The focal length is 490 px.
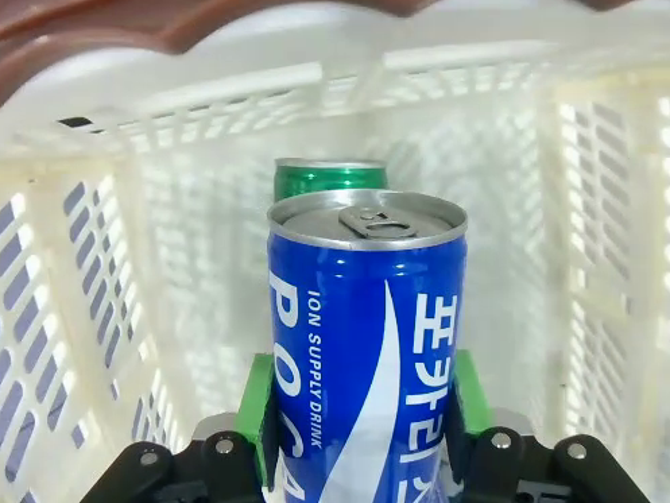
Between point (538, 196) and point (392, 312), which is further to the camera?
point (538, 196)

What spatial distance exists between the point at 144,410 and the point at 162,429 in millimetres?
27

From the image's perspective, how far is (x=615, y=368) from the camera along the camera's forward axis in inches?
8.35

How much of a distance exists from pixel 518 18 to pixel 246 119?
0.601 ft

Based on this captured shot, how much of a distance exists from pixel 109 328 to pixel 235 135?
113 mm

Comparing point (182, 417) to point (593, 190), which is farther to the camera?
point (182, 417)

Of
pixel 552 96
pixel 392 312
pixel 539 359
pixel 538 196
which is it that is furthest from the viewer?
pixel 539 359

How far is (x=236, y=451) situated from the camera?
100 millimetres

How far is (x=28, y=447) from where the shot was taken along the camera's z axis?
0.406 feet

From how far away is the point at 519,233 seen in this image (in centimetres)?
25.7

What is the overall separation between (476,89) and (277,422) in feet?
0.619

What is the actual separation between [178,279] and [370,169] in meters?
0.124

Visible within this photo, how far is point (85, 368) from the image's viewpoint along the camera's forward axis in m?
0.175

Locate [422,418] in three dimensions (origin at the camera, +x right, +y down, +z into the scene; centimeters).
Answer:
(2.2, 4.2, 11.7)

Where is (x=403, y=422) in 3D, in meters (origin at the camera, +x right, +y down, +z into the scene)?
(0.017, 0.042, 0.115)

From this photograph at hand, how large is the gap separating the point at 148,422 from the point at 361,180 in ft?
0.522

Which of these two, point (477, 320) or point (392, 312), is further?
point (477, 320)

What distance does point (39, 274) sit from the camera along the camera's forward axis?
0.153 metres

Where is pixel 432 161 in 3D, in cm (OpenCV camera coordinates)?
(5.1, -4.7, 24.8)

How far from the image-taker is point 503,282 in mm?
264

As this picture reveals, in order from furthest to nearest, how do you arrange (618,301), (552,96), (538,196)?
(538,196) > (552,96) > (618,301)

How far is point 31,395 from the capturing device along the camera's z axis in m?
0.133

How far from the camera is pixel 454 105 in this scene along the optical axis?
0.240 metres
